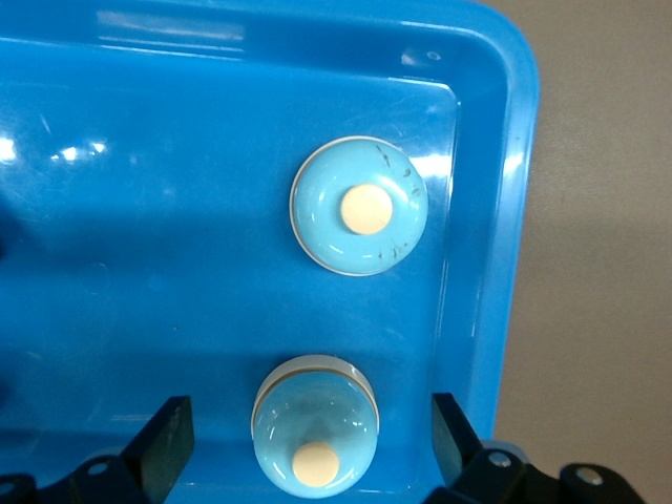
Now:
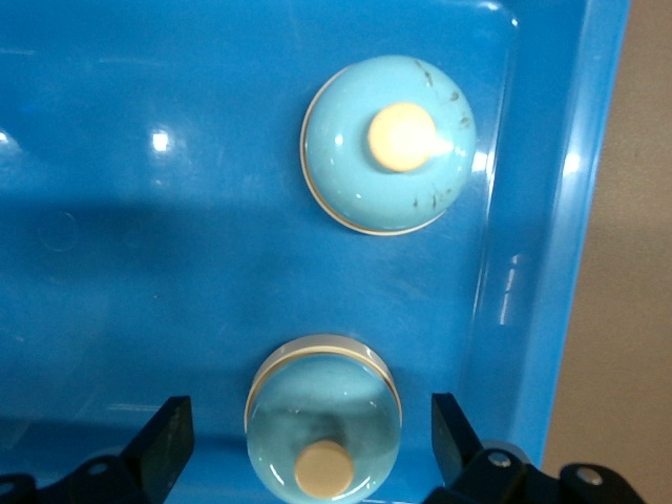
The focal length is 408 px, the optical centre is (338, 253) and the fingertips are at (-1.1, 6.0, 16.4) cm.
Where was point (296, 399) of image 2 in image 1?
[292, 409]
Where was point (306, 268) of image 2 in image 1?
[297, 300]
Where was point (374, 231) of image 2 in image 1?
[350, 273]
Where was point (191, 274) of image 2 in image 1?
[203, 309]
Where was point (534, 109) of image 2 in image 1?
[474, 173]
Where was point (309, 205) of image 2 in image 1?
[299, 251]
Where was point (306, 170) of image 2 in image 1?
[294, 226]
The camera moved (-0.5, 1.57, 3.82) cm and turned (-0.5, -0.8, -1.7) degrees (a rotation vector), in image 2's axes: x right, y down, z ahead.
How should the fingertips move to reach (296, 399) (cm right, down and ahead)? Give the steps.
Match in image 1: (292, 409)
Lens distortion: small
Without the rotation = (292, 409) rotated by (0.5, 0.8, 1.7) degrees = (293, 403)
Parallax in y = 403 - 399 = 4 px, too small to triangulate
Depth by eye ≈ 14.2 cm
Right of the camera = (x - centre x) · depth / focal length = (296 - 338) · 14.2 / 408 = -1.5 cm
Down from the camera = (y - centre y) · depth / focal length = (399 - 253) · 14.2 / 408 = 5.1 cm
From the fingertips = (right, down, depth) - fingertips = (-1.5, 5.1, 14.2) - (-1.1, 6.0, 16.4) = (-0.4, -0.9, -2.2) cm
Between the fingers? maybe
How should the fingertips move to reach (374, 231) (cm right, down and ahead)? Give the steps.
Match in image 1: (350, 273)
Lens distortion: small
Without the rotation = (350, 273) rotated by (0.5, 0.8, 1.7) degrees = (355, 270)
Parallax in y = 270 - 231 = 39 px
Pixels from centre = 270 - 253 = 17 px
Depth = (focal length · move down - pixels from centre · move ahead) / parallax = (408 · 1.57 - 17 · 3.82) / 39 = (640.56 - 64.94) / 39 = 575.62 / 39 = 14.8 cm
Right of the camera = (x - centre x) · depth / focal length = (374 - 338) · 14.8 / 408 = 1.3 cm
Down from the camera = (y - centre y) · depth / focal length = (231 - 253) · 14.8 / 408 = -0.8 cm
From the fingertips = (right, down, depth) - fingertips = (1.3, -0.8, 14.8) - (-1.1, 6.0, 16.4) = (2.4, -6.8, -1.6) cm
Between the fingers? no
